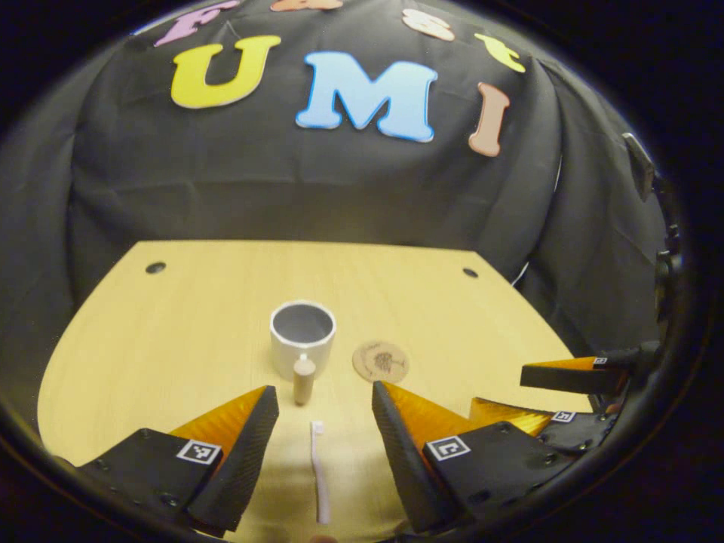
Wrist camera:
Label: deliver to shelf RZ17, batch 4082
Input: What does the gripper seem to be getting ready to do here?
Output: It seems to be getting ready to handle the things on the table, though it isn't clear exactly what it will do with them.
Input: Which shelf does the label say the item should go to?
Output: The label says it should go to shelf RZ17.
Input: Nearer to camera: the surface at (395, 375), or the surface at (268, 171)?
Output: The surface at (395, 375) is nearer.
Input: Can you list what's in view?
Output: There is a white cup, a round brown coaster, a thin pale toothbrush-like stick, a light wooden table, gripper fingers with orange parts, and colorful letters on a dark cloth backdrop.
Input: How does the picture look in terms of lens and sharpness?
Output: It is a wide fisheye-style view with dark rounded edges, fairly well lit but a little soft.
